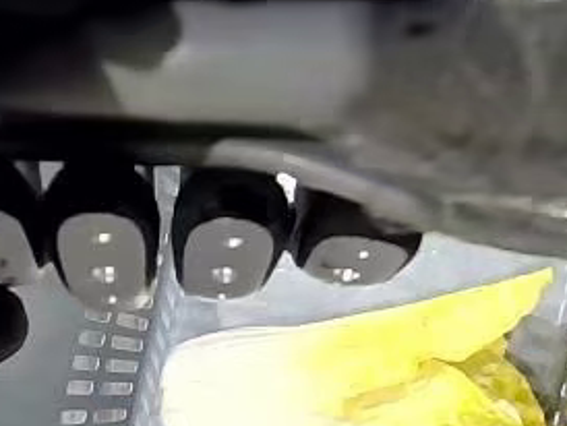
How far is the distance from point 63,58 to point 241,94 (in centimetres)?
1.9

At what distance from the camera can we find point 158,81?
6.8 centimetres

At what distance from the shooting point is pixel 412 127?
7.0cm

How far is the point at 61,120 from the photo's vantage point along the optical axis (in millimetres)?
74

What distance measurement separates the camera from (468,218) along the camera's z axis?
7.6cm

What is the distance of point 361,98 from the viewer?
0.069 meters

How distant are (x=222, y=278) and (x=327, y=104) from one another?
0.112 ft

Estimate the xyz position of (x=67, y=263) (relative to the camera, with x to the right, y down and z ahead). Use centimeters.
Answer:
(-3.0, 0.7, 8.6)

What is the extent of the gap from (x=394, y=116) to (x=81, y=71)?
0.106 ft

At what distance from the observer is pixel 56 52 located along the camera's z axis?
0.066 m

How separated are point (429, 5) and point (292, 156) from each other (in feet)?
0.062

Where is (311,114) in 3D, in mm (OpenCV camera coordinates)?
(2, -10, 71)

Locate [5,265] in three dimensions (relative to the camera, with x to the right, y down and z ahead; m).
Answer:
(-0.039, 0.007, 0.084)

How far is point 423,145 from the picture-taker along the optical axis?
7.0 centimetres

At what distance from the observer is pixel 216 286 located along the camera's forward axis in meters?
0.095

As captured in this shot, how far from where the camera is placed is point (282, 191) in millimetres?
87

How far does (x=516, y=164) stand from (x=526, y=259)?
0.886 ft
